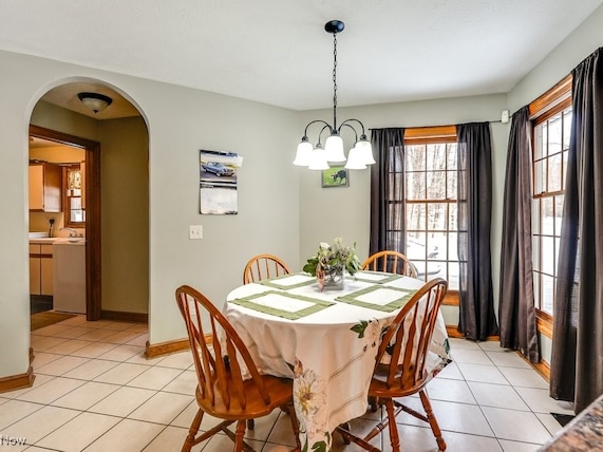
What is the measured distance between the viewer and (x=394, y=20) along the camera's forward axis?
2050mm

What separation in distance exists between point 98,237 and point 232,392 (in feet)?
10.9

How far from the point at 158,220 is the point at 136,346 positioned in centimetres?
129

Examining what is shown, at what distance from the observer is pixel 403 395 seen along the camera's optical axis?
4.97 feet

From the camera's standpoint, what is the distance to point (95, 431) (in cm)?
192

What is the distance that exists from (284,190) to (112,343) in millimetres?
2362

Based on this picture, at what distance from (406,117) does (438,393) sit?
8.64ft

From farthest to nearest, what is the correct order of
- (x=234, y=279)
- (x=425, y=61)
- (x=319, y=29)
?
1. (x=234, y=279)
2. (x=425, y=61)
3. (x=319, y=29)

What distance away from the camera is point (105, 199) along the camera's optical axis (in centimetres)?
397

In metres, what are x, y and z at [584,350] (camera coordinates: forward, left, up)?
(1.90, -1.67, -0.73)

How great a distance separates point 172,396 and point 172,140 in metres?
2.14

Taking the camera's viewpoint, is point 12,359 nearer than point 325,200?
Yes

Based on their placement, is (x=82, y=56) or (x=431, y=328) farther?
(x=82, y=56)

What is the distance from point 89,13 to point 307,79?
5.43 feet

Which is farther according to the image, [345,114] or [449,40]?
[345,114]

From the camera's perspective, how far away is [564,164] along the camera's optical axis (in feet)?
8.04

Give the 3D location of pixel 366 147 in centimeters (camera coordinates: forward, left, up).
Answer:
(210, -42, 51)

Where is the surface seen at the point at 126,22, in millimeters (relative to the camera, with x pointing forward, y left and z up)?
(2101, 1128, 1308)

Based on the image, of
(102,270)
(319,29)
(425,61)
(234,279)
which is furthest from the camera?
(102,270)

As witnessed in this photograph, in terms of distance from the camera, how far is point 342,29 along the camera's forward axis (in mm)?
2116

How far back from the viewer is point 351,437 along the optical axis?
1.68m

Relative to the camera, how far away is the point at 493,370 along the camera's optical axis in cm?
263

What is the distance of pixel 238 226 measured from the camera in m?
3.38
